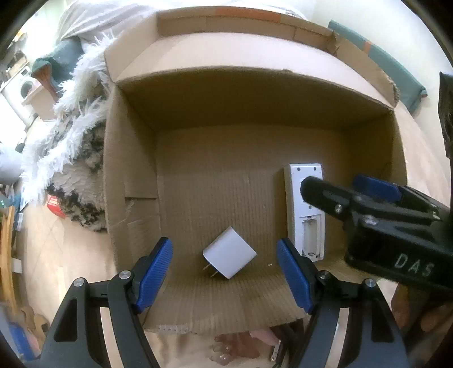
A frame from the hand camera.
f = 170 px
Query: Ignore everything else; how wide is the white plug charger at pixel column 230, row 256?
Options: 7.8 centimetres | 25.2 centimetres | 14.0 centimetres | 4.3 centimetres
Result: 4.3 centimetres
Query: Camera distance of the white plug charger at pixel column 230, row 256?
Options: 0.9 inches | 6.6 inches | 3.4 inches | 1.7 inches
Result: 6.6 inches
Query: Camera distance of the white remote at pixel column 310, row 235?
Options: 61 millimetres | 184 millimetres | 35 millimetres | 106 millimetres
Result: 184 millimetres
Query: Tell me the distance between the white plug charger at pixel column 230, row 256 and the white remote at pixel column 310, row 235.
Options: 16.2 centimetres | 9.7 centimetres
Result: 9.7 centimetres
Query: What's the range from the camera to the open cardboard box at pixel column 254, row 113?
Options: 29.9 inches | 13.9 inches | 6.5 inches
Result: 6.5 inches
